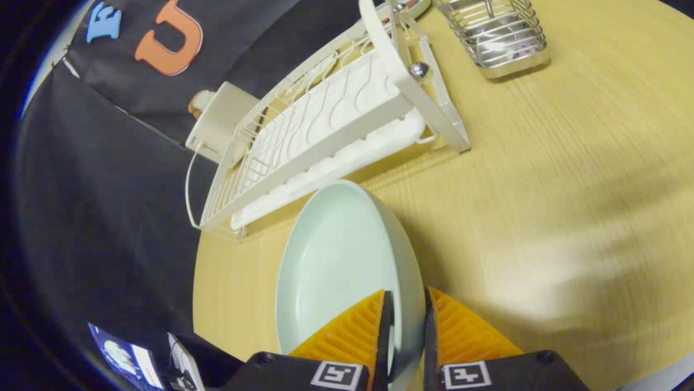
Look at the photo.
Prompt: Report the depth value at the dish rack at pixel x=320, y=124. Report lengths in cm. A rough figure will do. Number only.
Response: 38

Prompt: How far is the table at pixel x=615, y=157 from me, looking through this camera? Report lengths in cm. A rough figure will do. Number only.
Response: 10

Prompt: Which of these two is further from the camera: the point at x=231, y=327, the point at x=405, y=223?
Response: point at x=231, y=327

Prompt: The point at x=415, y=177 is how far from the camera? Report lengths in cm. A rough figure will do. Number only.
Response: 21

